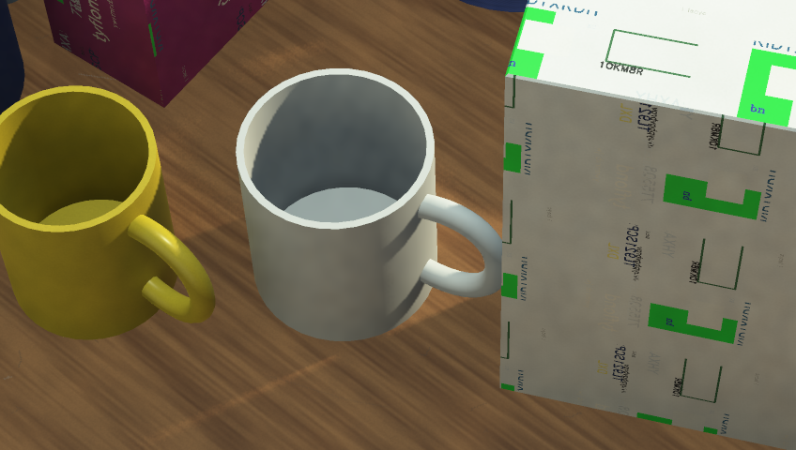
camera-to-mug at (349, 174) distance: 947 millimetres
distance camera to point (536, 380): 889 millimetres
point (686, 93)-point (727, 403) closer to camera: Point (686, 93)
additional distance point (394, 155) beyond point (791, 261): 147 millimetres
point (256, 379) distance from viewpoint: 908 millimetres
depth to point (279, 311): 918 millimetres
